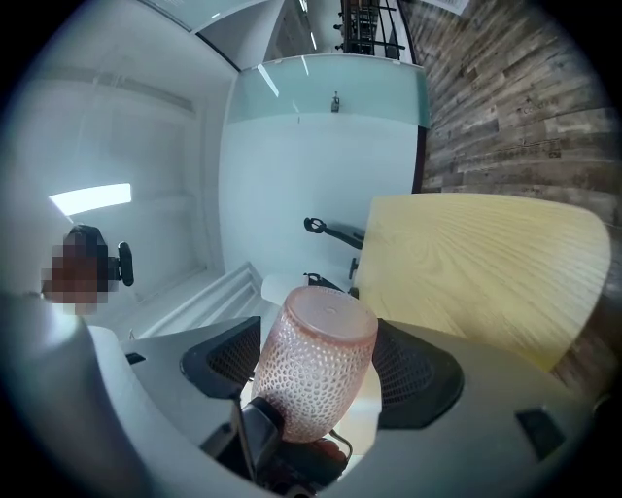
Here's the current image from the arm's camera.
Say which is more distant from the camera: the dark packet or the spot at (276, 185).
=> Dark packet not found.
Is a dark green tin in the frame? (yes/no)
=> No.
